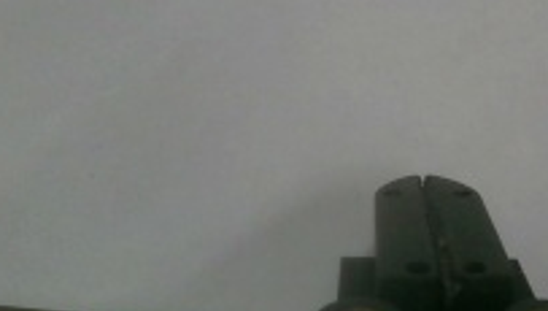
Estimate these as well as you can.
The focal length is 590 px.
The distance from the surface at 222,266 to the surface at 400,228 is 40 mm.
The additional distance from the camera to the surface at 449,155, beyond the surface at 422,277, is 49 mm.
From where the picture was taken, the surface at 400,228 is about 83 mm away.
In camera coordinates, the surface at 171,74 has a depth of 127 mm.
